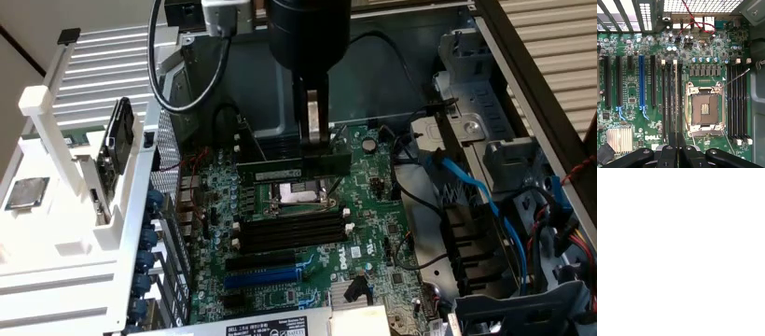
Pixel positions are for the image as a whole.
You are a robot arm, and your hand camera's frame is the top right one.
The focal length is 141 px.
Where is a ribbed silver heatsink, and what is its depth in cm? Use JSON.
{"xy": [619, 139], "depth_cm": 25.2}
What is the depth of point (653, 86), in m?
0.254
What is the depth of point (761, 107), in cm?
24.8
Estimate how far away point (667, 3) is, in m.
0.201
